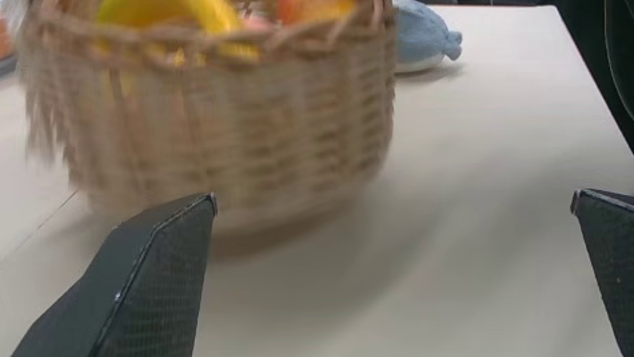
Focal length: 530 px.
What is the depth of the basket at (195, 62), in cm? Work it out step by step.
Actual span ≈ 18.0 cm
Edges: (20, 18), (391, 113)
Span in pixels = sqrt((391 - 20)^2 + (113 - 18)^2) = 383 px
Distance = focal length * actual span / span in pixels = 530 * 18.0 / 383 = 24.9 cm
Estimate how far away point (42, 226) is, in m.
0.33
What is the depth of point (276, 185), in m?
0.25
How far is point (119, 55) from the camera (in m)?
0.21
